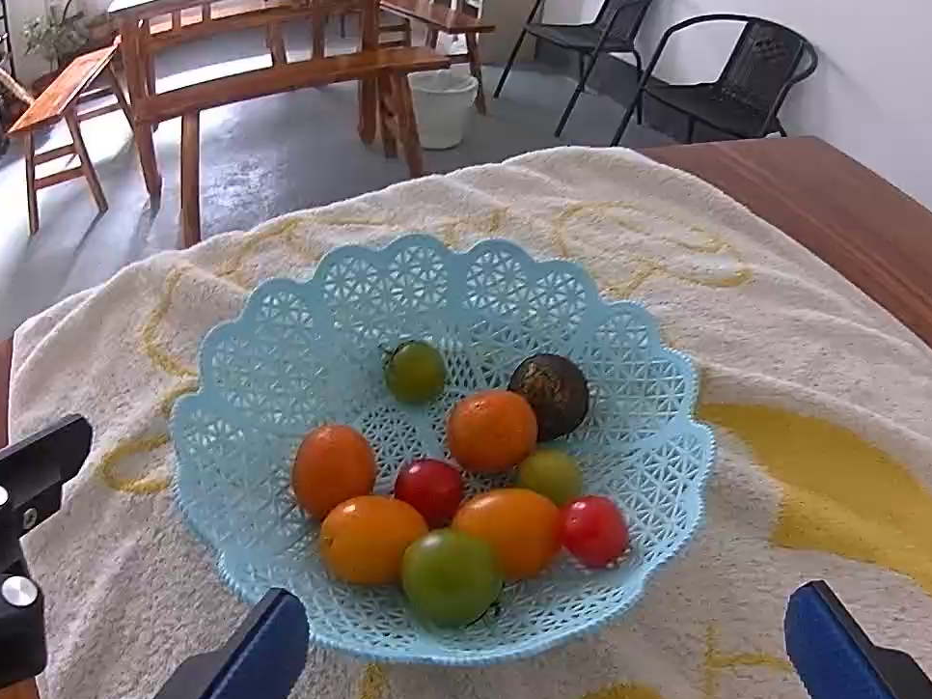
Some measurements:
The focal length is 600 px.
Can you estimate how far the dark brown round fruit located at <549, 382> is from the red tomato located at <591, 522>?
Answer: approx 7.8 cm
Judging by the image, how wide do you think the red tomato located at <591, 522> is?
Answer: Something like 2.3 cm.
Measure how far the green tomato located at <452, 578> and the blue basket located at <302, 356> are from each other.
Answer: Around 14.3 cm, point to point.
